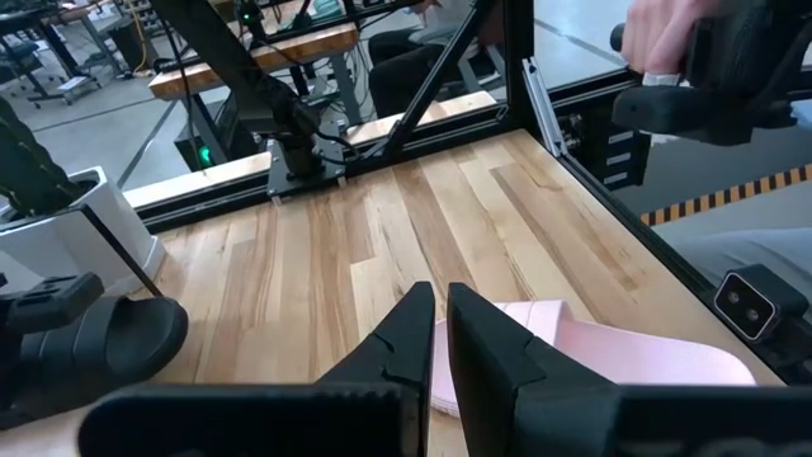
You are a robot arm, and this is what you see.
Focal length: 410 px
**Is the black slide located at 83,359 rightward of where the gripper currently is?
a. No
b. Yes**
a. No

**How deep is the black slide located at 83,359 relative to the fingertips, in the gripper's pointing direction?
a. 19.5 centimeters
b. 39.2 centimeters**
a. 19.5 centimeters

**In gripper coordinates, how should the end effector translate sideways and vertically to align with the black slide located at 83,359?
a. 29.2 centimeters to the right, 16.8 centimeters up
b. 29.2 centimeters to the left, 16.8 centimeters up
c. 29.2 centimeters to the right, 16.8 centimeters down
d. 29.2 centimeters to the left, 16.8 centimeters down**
d. 29.2 centimeters to the left, 16.8 centimeters down

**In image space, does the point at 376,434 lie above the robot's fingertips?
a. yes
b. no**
b. no

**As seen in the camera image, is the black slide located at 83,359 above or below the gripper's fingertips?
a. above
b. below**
b. below

